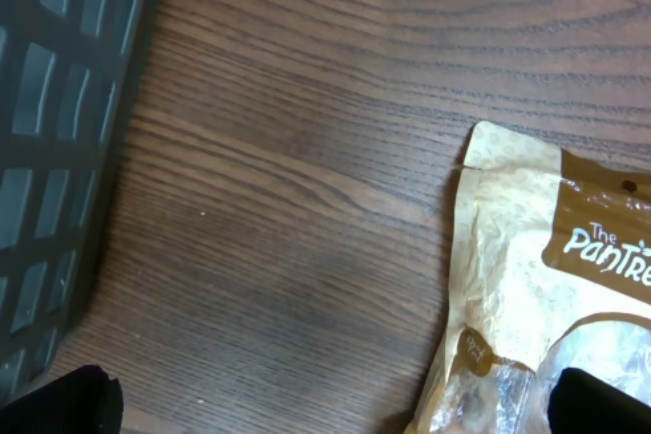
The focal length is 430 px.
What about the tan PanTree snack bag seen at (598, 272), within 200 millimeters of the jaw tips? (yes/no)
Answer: Yes.
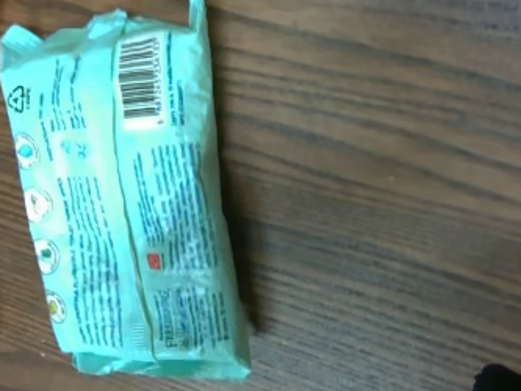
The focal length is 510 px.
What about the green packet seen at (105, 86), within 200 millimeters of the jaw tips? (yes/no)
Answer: Yes.
